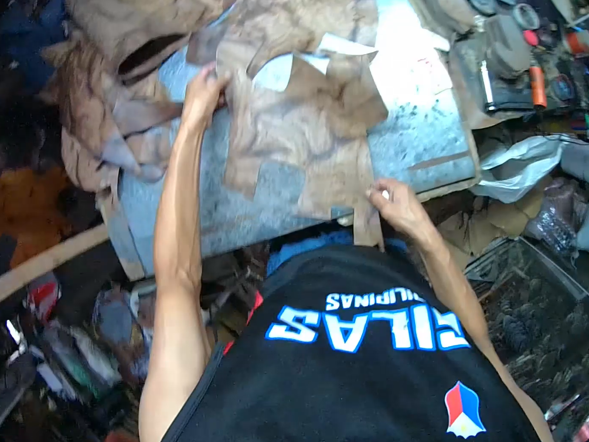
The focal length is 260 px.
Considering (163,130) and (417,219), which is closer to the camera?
(417,219)

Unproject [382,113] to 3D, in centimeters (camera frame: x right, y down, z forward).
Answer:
(13.9, -17.5, 38.1)

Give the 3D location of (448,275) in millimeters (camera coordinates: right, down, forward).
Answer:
(237, 84, 348)

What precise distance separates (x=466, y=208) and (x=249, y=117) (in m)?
1.36

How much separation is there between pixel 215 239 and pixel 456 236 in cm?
138.3

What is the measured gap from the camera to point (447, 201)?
4.240ft

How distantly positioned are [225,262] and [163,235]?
3.411ft

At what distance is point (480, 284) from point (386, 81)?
1.59 m

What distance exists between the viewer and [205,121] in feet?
1.26

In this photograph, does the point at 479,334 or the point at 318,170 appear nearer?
the point at 479,334

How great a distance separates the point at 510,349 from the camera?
871mm

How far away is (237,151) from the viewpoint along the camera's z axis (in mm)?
480

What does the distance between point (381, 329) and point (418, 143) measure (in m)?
0.35

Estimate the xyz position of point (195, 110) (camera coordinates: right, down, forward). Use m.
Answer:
(-0.154, -0.170, 0.361)

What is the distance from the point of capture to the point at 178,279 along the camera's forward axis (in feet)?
1.05

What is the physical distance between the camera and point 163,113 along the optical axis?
0.47 metres

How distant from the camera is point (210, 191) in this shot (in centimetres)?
50.2

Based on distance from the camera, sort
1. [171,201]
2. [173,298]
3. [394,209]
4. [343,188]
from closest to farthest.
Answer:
[173,298]
[171,201]
[394,209]
[343,188]

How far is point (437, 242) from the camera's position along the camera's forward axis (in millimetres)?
352

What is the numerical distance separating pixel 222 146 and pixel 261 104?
10.9cm

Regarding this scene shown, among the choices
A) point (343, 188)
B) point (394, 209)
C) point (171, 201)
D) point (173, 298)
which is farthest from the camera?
point (343, 188)

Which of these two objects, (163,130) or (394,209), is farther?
(163,130)

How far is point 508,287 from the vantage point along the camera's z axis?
1.24 metres
